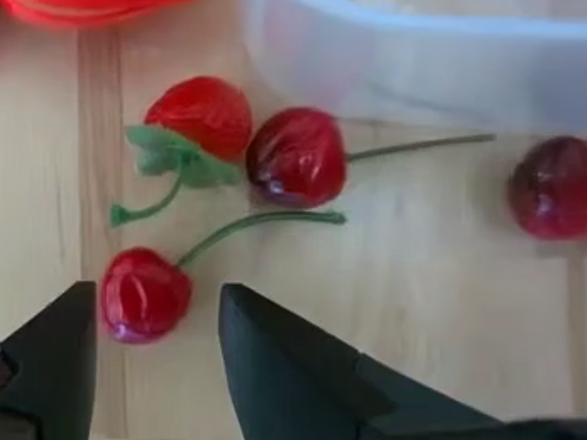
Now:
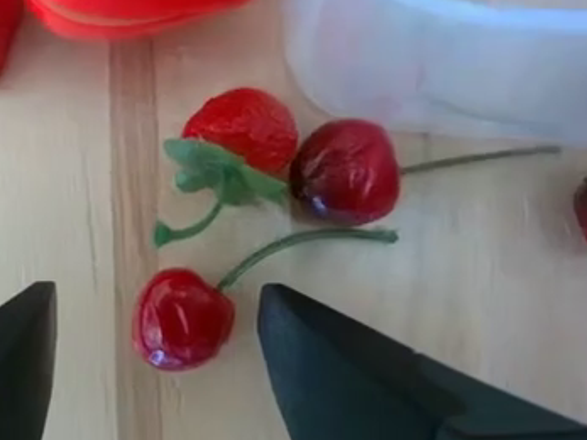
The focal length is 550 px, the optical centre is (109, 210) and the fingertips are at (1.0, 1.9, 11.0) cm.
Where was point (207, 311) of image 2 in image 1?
[166, 288]
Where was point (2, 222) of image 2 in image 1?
out of view
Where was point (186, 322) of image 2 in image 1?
[146, 298]
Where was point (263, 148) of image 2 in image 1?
[218, 134]
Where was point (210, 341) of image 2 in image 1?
[168, 315]
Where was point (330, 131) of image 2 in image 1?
[282, 119]
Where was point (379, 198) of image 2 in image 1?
[326, 183]
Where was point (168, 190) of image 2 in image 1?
[131, 172]
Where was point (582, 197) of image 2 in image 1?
[513, 182]
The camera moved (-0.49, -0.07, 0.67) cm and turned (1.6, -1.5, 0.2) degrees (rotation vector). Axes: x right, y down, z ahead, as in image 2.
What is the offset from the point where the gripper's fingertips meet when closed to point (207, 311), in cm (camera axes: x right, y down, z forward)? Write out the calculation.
Same point in image 1: (166, 288)
Lens distortion: small
With the camera's turn undone = (166, 288) rotated by (-1.6, 1.5, -0.2) degrees = (181, 304)
Parallax in x = 181 - 207 = -26 px
Pixels from centre = 181 - 109 = 72 px
Depth = (focal length * move right - pixels from centre * move ahead) / parallax = (550 * (-0.49) - 72 * 0.67) / (-26) = (-269.5 - 48.24) / (-26) = -317.74 / (-26) = 12.2 cm
Right of the camera = (x - centre x) * depth / focal length = (207 - 109) * 12.2 / 550 = 2.2 cm
Down from the camera = (y - centre y) * depth / focal length = (311 - 210) * 12.2 / 550 = 2.2 cm
Offset = (right, down, depth) - fingertips = (2.2, 2.2, 12.2) - (1.0, 1.9, 11.0) = (1.2, 0.3, 1.2) cm
Between the fingers? maybe
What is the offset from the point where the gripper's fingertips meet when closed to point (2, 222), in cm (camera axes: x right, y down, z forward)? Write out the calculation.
Same point in image 1: out of view, so can't triangulate
Depth by eye: about 14.7 cm
Right of the camera = (x - centre x) * depth / focal length = (2 - 109) * 14.7 / 550 = -2.9 cm
Down from the camera = (y - centre y) * depth / focal length = (222 - 210) * 14.7 / 550 = 0.3 cm
Offset = (right, down, depth) - fingertips = (-2.9, 0.3, 14.7) - (1.0, 1.9, 11.0) = (-3.9, -1.6, 3.7) cm
Between the fingers? no
